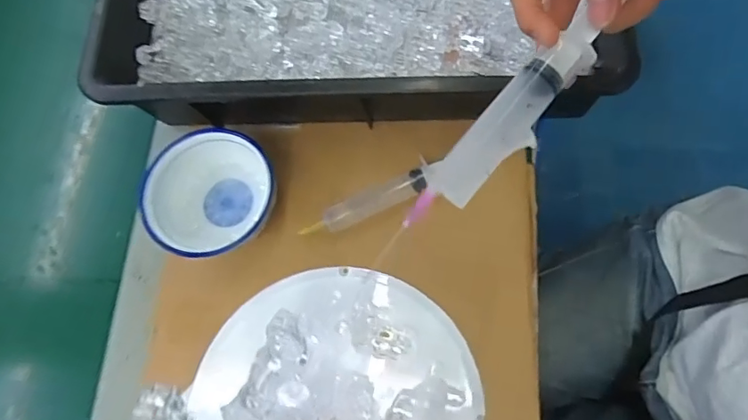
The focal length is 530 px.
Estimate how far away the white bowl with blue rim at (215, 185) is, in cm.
41.9
